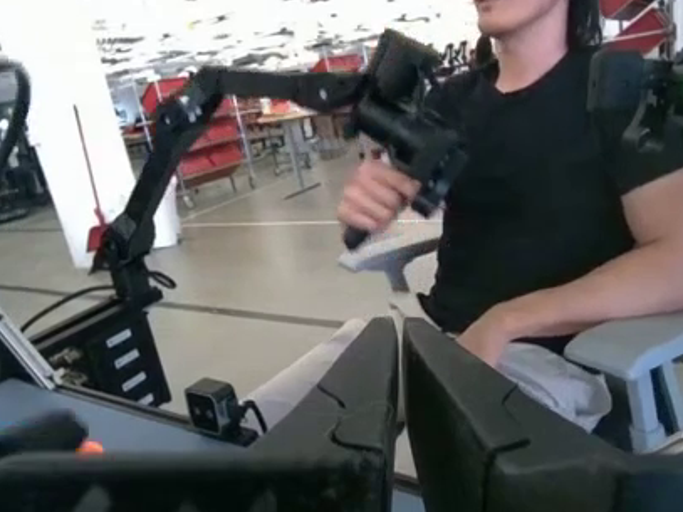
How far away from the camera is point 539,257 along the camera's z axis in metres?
0.691

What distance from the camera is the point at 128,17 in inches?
170.52

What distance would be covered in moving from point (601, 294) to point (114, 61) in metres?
4.617

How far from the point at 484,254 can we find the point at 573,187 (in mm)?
144

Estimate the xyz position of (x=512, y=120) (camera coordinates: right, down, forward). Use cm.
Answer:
(22.0, -17.5, 69.1)

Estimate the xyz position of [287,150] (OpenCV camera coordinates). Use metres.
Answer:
(-0.499, -0.985, 5.066)

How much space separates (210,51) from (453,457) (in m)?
4.878

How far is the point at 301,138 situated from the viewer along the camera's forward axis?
16.633ft

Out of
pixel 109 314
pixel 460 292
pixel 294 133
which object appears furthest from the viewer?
pixel 294 133

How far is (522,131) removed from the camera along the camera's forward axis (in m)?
0.682

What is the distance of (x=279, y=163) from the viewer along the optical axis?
506.5 centimetres

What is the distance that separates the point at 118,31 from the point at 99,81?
0.967m

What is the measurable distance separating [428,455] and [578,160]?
0.653 metres

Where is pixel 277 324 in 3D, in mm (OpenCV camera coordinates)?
(-300, 324, 2583)

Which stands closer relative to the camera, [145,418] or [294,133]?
[145,418]

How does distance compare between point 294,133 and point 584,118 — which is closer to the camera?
point 584,118

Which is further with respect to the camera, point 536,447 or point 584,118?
point 584,118

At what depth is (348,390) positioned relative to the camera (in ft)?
0.242

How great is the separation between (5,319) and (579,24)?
862 mm

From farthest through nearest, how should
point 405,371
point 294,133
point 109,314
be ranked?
point 294,133 > point 109,314 > point 405,371

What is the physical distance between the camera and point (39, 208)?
4.674 meters

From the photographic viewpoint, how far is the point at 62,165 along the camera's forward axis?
3635mm

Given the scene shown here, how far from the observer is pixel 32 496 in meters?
0.036
